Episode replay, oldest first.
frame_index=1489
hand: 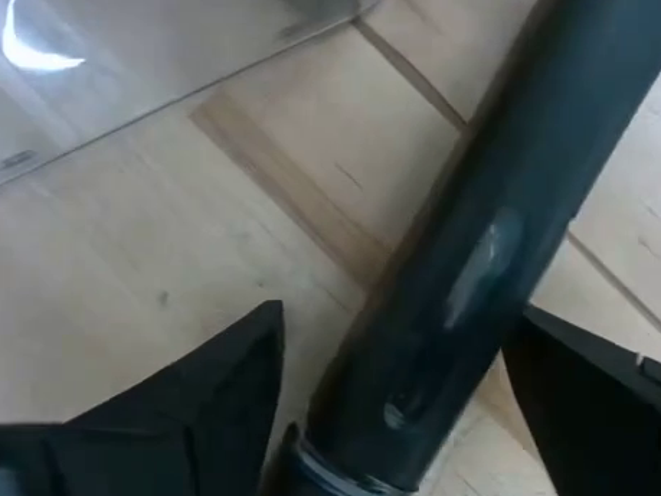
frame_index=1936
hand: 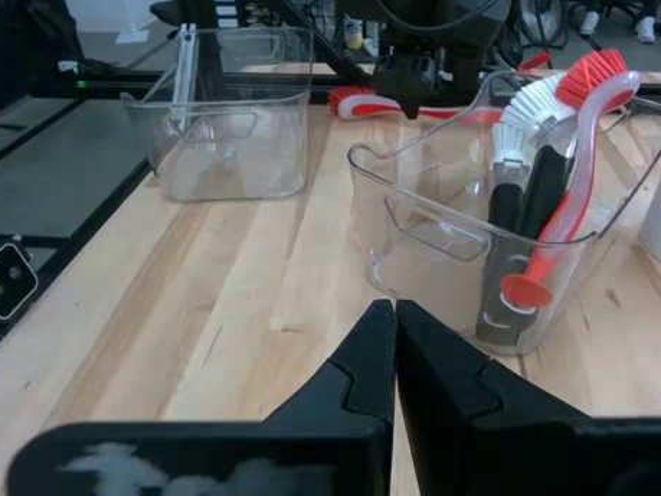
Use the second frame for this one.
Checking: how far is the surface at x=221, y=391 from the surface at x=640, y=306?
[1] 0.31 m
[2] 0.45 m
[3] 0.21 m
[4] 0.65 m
1
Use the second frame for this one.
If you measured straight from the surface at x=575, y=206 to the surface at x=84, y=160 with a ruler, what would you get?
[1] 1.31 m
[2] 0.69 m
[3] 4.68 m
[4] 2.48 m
4
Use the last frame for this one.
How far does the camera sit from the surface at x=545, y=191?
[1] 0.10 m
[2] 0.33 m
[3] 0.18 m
2
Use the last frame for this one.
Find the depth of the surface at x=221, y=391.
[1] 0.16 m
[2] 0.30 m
2
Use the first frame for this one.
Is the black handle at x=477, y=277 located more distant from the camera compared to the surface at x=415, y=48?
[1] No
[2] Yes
1
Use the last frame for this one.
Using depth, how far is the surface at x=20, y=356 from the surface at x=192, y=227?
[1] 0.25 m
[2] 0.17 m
2
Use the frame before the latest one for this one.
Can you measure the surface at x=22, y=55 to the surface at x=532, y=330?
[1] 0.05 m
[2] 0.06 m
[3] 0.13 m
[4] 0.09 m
3
